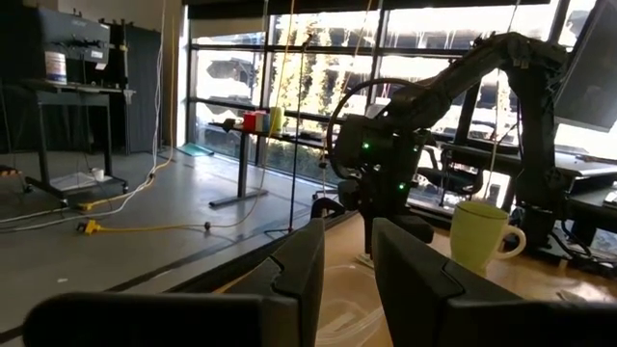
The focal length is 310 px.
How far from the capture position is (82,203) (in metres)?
2.446

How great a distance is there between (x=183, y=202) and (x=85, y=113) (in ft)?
5.916

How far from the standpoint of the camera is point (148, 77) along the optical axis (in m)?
4.004

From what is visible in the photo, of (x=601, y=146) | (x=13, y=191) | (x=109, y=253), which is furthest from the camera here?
(x=13, y=191)

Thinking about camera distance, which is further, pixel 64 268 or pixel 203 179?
pixel 203 179

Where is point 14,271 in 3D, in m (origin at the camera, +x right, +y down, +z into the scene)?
(-1.561, 0.500, 1.628)

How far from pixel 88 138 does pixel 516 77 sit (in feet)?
13.725

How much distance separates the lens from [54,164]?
3.115m

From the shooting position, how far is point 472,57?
1.594ft

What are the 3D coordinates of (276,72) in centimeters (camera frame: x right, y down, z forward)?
(-44.3, -130.3, 391.8)

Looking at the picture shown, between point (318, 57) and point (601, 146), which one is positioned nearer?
point (601, 146)

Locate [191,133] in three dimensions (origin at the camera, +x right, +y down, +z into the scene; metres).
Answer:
(-1.818, -0.649, 4.713)

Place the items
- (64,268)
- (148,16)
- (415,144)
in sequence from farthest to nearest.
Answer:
(148,16)
(64,268)
(415,144)

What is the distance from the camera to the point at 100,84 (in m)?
2.757

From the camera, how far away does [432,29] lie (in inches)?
119.03

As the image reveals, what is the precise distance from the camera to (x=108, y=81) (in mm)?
2850

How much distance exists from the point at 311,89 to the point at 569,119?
2.933 m

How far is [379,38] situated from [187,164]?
2.723 meters

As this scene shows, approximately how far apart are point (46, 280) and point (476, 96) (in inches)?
86.49

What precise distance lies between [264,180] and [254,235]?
1.409m

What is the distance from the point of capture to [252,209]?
2.848m

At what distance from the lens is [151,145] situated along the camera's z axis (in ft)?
13.927
